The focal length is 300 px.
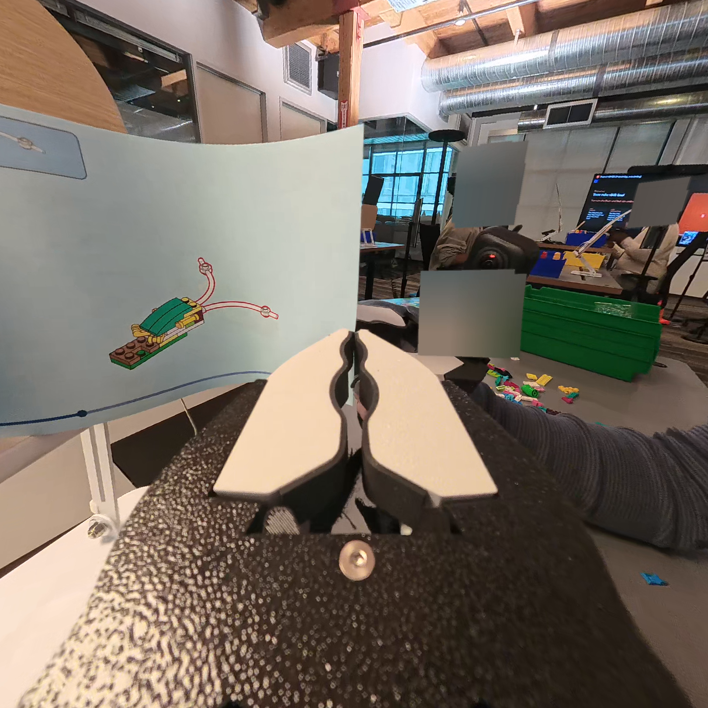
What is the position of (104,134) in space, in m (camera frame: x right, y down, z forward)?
(-0.104, -0.092, 0.124)

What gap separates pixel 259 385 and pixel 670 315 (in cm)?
575.8

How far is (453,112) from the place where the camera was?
4.952 m

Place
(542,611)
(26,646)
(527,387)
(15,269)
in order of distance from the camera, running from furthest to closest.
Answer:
(527,387)
(26,646)
(15,269)
(542,611)

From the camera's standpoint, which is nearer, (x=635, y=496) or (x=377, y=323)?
(x=377, y=323)

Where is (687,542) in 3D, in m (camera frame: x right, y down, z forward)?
(0.286, 0.162, 0.254)

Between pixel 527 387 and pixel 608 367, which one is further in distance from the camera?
pixel 608 367

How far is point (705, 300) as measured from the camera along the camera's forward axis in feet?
12.314

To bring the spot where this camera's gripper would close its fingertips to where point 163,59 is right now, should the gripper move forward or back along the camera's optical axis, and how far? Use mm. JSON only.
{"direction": "forward", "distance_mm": 2813}

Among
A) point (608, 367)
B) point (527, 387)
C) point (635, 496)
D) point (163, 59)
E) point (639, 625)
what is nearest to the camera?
point (639, 625)

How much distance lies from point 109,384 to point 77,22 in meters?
4.192

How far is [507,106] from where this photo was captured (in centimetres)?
460.0

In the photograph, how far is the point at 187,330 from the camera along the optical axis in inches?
5.96

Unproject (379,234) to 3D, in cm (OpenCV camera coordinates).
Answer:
(43.3, -199.5, 495.3)

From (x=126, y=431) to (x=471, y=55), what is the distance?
18.427 ft

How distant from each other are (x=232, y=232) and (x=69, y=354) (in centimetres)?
8.8

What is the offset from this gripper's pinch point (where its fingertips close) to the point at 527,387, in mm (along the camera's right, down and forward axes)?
(308, 69, 384)

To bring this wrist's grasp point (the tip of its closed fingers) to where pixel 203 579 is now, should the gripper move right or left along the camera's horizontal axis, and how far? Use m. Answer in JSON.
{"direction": "left", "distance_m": 0.024}

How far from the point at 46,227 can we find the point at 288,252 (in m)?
0.095

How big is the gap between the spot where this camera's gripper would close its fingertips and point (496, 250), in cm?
13.9

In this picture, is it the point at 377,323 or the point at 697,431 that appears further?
the point at 697,431

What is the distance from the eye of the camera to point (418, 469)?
69mm

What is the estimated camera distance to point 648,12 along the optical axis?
9.893 feet

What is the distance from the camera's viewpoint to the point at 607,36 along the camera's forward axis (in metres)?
3.202

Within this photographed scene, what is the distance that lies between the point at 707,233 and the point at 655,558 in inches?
143.59

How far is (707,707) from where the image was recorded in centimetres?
18.6

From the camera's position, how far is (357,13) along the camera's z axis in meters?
2.974
